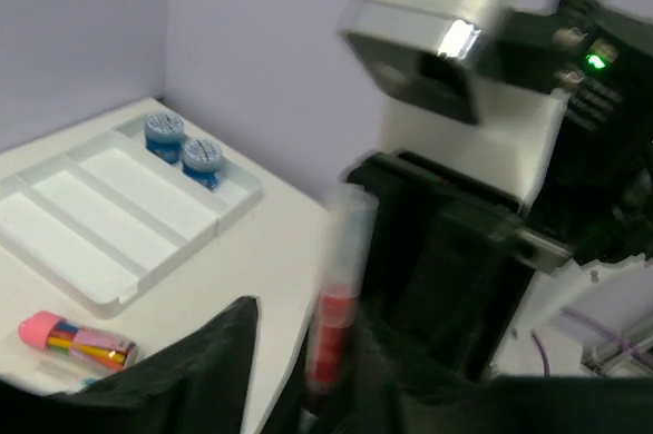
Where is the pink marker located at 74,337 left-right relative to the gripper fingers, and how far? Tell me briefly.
Looks like 10.7 inches left.
